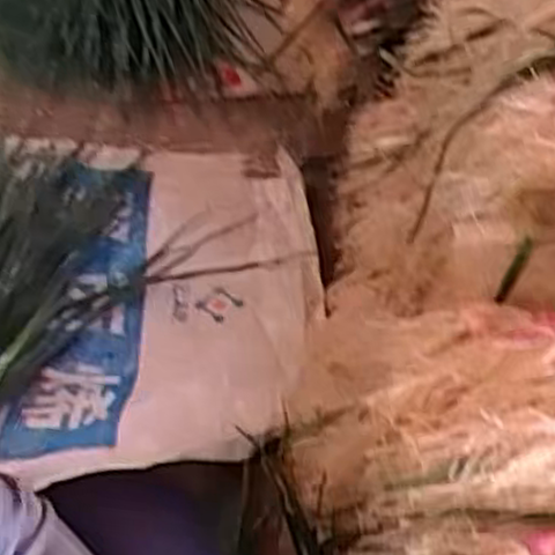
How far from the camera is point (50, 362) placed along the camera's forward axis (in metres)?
1.02

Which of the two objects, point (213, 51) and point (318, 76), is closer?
point (318, 76)

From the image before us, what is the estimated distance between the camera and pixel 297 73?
4.329 feet

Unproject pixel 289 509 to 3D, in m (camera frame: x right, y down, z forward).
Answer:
(0.010, 0.194, 0.751)

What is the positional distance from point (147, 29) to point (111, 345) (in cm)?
51.8

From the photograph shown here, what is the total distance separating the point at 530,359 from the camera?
466 millimetres

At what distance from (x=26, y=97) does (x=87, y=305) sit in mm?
422

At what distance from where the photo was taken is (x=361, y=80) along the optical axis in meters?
1.09

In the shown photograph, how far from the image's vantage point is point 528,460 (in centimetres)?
41.6

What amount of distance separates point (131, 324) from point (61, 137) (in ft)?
1.06

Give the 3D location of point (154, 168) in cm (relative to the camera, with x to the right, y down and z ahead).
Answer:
(-17.0, -15.1, 124.9)

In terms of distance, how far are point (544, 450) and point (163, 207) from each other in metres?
0.86

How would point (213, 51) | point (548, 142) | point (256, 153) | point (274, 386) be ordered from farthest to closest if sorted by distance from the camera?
point (213, 51) > point (256, 153) > point (274, 386) > point (548, 142)

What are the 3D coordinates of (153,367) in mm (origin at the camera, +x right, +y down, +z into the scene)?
(-141, 102, 1022)

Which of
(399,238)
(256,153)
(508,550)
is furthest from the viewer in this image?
(256,153)

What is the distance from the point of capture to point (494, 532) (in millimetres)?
437

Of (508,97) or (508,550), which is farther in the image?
(508,97)

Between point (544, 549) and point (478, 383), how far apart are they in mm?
98

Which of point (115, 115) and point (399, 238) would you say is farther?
point (115, 115)

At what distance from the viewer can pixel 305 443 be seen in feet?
2.43

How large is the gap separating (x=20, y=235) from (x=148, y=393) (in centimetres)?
26.6

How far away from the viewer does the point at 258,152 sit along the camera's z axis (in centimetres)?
124.4

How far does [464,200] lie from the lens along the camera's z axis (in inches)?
23.52
